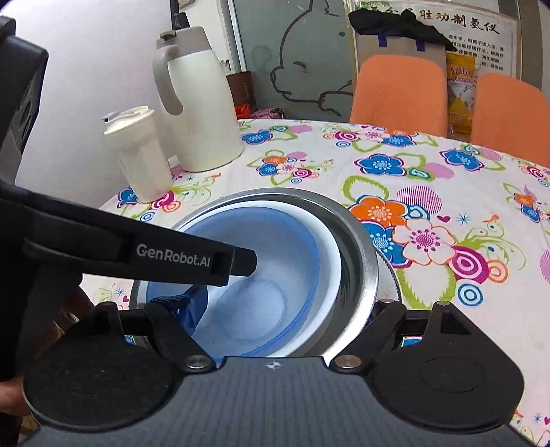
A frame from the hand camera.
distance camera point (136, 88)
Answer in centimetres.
Approximately 52.2 cm.
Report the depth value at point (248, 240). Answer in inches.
It's about 6.2 in away.
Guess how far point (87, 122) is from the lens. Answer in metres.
I'd say 0.446 m.
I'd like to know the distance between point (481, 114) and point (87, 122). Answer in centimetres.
It comes to 116.1 cm.
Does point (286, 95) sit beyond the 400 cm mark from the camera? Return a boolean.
False
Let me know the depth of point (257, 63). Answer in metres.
1.483 m, roughly.
